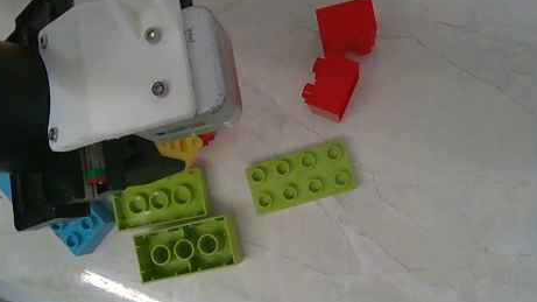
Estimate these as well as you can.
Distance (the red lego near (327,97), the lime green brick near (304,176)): 2.0 inches
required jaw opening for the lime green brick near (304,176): 1.2 inches
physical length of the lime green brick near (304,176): 2.4 inches
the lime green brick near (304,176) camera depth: 11.1 inches
